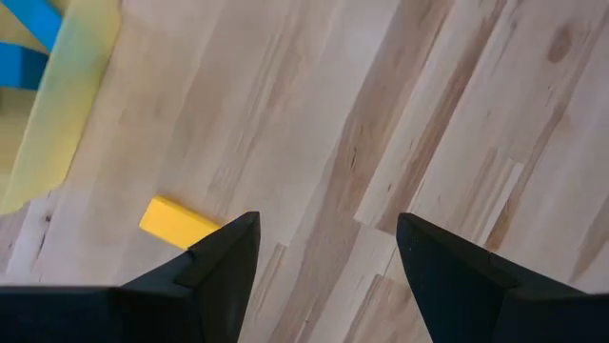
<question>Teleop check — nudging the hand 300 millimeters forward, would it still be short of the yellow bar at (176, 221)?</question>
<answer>Nope</answer>
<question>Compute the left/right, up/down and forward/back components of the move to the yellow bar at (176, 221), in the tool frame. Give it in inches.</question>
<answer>Go 4.8 inches to the left, 2.8 inches down and 5.3 inches forward.</answer>
